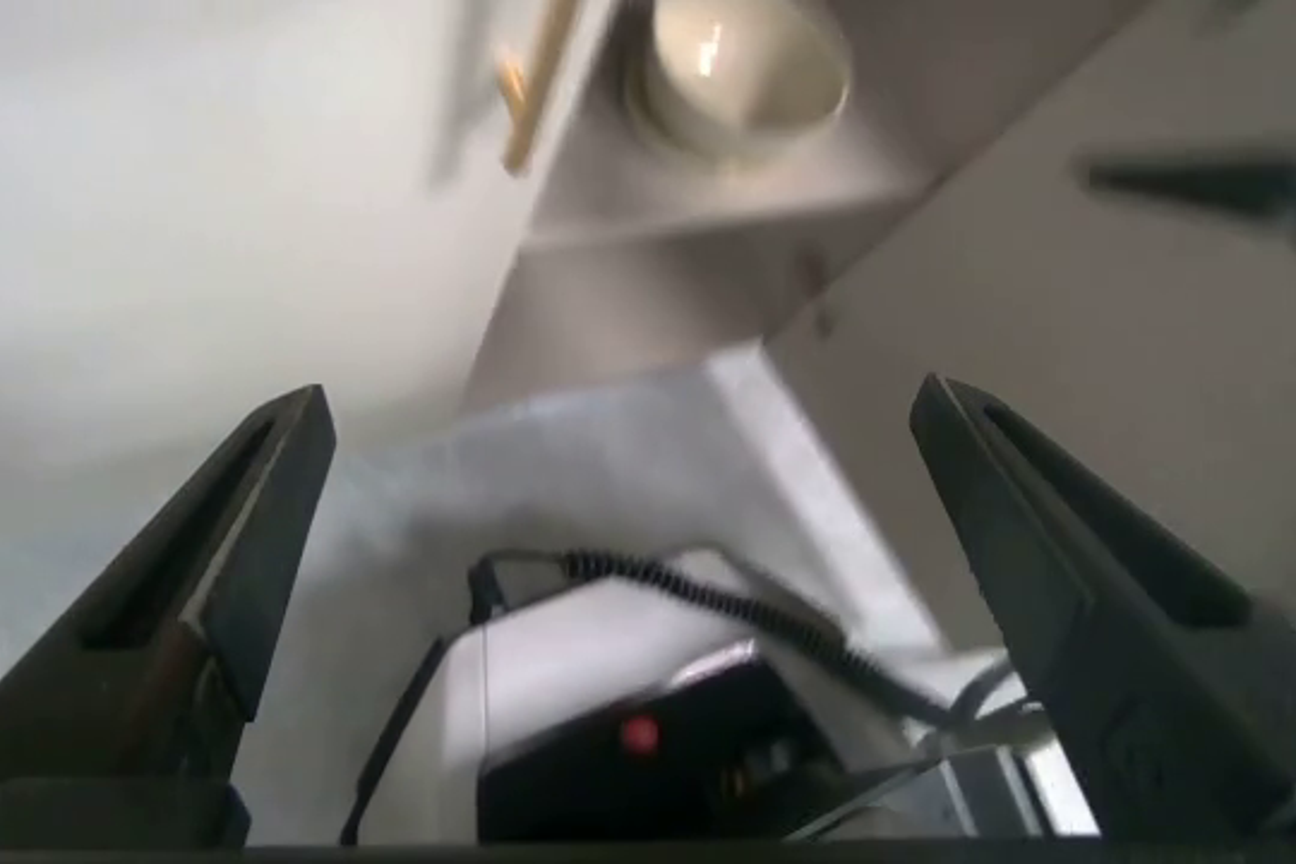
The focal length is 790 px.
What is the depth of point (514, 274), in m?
0.799
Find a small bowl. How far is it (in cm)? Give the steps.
Position in the image: (745, 70)
Edges: (644, 81), (850, 81)
Apparent span = 850 - 644 = 206 px
True span ≈ 14.5 cm
Distance = focal length × true span / apparent span = 790 × 14.5 / 206 = 55.6 cm
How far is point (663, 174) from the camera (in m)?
0.552
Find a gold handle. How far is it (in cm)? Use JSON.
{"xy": [526, 87], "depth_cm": 31.0}
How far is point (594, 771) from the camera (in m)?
0.576
